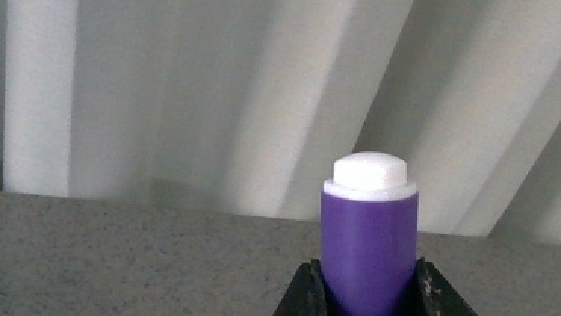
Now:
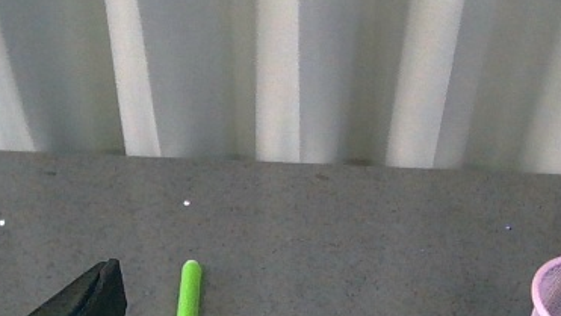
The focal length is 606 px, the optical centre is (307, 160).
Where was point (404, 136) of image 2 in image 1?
[19, 143]
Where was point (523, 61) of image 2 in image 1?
[219, 46]
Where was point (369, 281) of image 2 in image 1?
out of view
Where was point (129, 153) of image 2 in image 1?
out of view
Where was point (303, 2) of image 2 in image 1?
out of view
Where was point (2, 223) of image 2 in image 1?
out of view
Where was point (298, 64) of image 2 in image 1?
out of view
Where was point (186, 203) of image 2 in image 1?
out of view
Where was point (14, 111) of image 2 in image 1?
out of view
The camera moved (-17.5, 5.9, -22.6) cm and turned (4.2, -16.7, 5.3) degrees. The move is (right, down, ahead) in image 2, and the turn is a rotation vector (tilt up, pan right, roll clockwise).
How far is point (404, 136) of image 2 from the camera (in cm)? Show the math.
Same point in image 1: (19, 143)
Lens distortion: small
Corrected for the turn = (19, 143) rotated by (-4.2, 16.7, -5.3) degrees = (215, 204)
Shift in x = 215 − 404 = -189 px
Pixels from centre = 215 − 307 = -92 px
Depth = (focal length × move right − pixels from centre × move ahead) ÷ shift = (606 × (-17.5) − (-92) × (-22.6)) ÷ (-189) = (-10605 − 2079.2) ÷ (-189) = -12684.2 ÷ (-189) = 67.1 cm
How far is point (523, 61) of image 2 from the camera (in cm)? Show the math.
Same point in image 1: (219, 46)
Lens distortion: small
Corrected for the turn = (219, 46) rotated by (-4.2, 16.7, -5.3) degrees = (389, 92)
Shift in x = 389 − 523 = -134 px
Pixels from centre = 389 − 307 = 82 px
Depth = (focal length × move right − pixels from centre × move ahead) ÷ shift = (606 × (-17.5) − 82 × (-22.6)) ÷ (-134) = (-10605 − (-1853.2)) ÷ (-134) = -8751.8 ÷ (-134) = 65.3 cm
